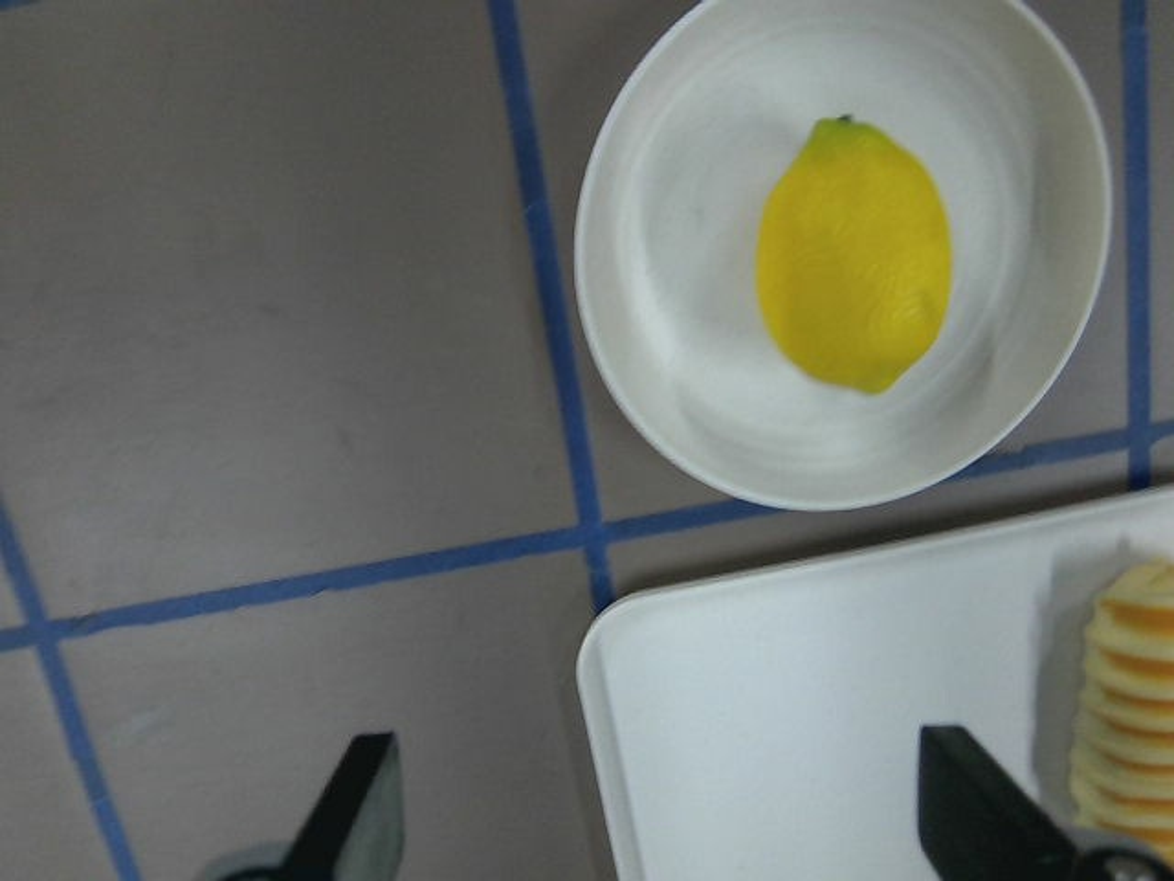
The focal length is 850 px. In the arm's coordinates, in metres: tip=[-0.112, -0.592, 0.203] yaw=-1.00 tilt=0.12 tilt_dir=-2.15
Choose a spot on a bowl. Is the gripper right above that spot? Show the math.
Bowl: at (967, 81)
Spot straight below the gripper: (599, 483)
Offset right in the image ≈ 0.139 m
Offset up in the image ≈ 0.152 m
Image right, in the arm's axes = (cos(yaw), sin(yaw)) = (cos(-1.00), sin(-1.00)) = (0.540, -0.841)
Image up, in the arm's axes = (-sin(yaw), cos(yaw)) = (0.841, 0.540)
Move = offset right × image right + offset up × image up = 0.139 × (0.540, -0.841) + 0.152 × (0.841, 0.540) = (0.203, -0.035) m
New position = tip + move = (-0.112, -0.592) + (0.203, -0.035) = (0.091, -0.627) m
Length of the move = √(0.203² + (-0.035)²) = 0.206 m
Lined up (within 0.02 m)? 0.206 ≥ 0.02, so no
